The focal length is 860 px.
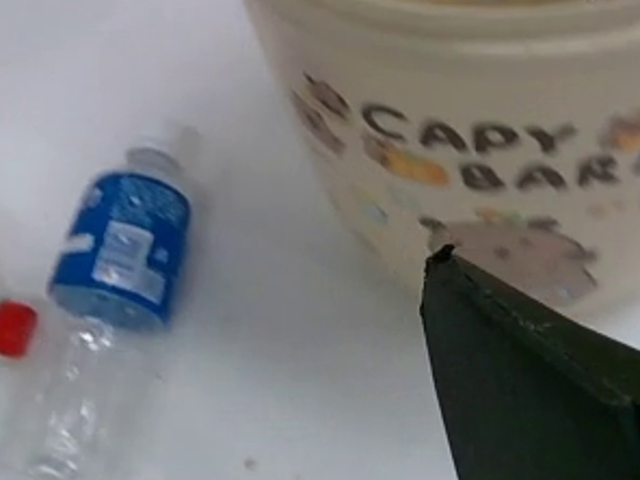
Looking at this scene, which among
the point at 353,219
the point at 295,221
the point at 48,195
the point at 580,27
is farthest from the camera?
the point at 48,195

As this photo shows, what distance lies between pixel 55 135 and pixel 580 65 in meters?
0.39

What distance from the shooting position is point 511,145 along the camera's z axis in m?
0.27

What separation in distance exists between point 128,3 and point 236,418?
0.31 meters

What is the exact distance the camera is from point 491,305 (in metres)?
0.12

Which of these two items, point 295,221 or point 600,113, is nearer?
point 600,113

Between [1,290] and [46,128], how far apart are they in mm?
117

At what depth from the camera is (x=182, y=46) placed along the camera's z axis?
22.10 inches

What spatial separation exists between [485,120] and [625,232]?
0.334 feet

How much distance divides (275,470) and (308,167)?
0.17 metres

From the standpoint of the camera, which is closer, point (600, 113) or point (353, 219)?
point (600, 113)

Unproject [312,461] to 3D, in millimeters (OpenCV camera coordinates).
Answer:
(-5, 105, 422)

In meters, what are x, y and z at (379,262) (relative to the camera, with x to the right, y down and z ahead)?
(0.030, 0.011, 0.456)

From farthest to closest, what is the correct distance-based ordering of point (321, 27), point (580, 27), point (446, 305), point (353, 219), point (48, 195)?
point (48, 195)
point (353, 219)
point (321, 27)
point (580, 27)
point (446, 305)

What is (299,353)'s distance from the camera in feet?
1.47

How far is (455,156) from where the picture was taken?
11.32 inches

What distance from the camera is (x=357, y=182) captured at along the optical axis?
1.134ft

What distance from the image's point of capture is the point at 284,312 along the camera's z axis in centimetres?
45.9

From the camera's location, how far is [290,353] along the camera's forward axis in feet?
1.47

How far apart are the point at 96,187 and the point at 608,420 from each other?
0.39 metres

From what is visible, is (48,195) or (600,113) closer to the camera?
(600,113)

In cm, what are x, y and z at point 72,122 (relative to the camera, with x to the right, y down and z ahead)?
(-16.3, -7.8, 54.6)

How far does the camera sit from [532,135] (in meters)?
0.27
